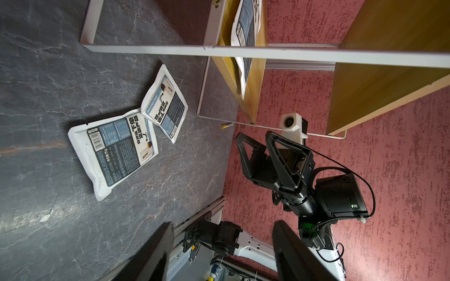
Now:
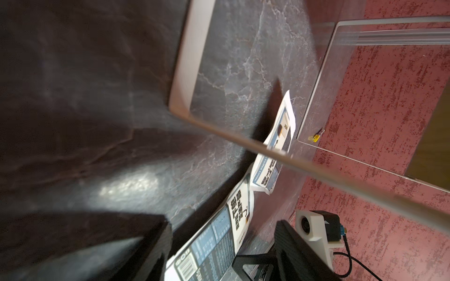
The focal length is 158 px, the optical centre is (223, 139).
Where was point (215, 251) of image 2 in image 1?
[119, 145]
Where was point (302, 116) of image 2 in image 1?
[197, 99]
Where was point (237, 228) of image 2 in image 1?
[138, 143]
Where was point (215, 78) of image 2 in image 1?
[107, 40]
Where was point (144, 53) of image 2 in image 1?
[67, 17]
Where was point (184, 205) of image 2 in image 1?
[93, 104]
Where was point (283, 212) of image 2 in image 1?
[204, 184]
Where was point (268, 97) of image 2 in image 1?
[152, 67]
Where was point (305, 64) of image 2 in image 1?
[185, 60]
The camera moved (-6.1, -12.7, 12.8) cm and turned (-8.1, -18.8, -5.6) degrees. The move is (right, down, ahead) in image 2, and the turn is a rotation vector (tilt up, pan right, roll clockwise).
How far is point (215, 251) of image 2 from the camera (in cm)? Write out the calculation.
Match in image 1: (119, 145)
Lens distortion: small, but non-square pixels can throw off triangulation
Estimated depth ≈ 13.6 cm
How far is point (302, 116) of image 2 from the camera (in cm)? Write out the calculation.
Match in image 1: (197, 99)
Lens distortion: small
Without the rotation = (197, 99) rotated by (8.1, 18.8, 5.6) degrees = (255, 74)
Shift in x = 255 - 302 = -47 px
Pixels from centre = 255 - 223 = 32 px
Depth = (focal length · move right - pixels from centre · move ahead) / shift = (158 · (-6.1) - 32 · 12.8) / (-47) = (-963.8 - 409.6) / (-47) = -1373.4 / (-47) = 29.2 cm
